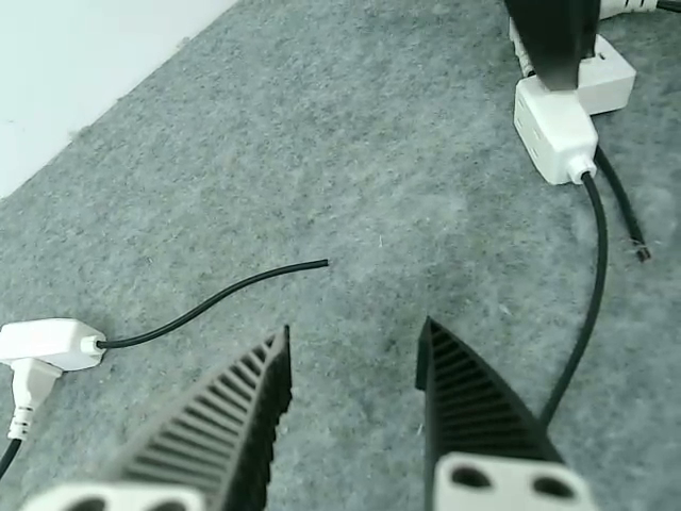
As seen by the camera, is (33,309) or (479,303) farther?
(33,309)

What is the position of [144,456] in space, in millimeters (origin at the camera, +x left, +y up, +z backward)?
(34, -35, -83)

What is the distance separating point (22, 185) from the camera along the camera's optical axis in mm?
395

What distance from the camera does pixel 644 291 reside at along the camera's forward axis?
187mm

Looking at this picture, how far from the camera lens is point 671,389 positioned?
0.167 meters

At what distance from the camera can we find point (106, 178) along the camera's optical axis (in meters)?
0.360

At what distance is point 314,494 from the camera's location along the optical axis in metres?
0.191

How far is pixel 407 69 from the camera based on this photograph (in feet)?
1.001

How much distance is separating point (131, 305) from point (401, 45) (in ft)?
0.780

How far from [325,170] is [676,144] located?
6.82 inches

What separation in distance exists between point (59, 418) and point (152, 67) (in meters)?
0.301

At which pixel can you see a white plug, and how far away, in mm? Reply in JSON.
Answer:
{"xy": [27, 385], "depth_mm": 245}

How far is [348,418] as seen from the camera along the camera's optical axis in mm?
202

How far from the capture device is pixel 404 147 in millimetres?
271

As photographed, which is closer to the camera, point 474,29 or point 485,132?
point 485,132

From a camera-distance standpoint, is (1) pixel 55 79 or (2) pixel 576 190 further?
(1) pixel 55 79

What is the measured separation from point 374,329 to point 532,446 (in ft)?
0.441

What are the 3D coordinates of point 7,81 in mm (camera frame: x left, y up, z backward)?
(245, 130, -355)
